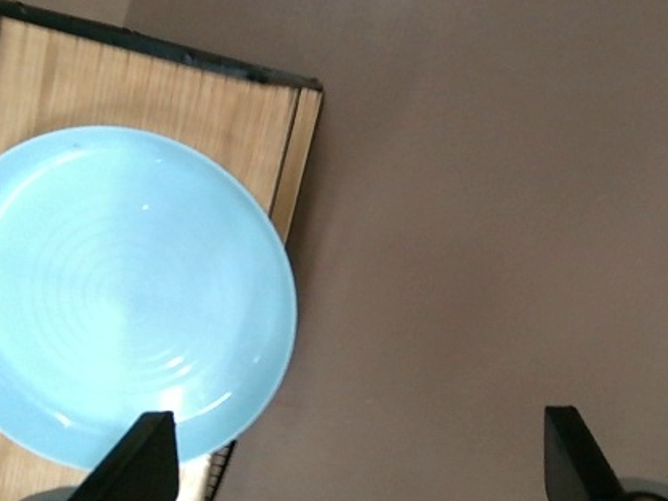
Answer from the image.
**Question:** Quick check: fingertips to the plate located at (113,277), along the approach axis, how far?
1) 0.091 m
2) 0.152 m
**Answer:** 2

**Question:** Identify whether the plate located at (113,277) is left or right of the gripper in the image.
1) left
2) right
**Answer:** 1

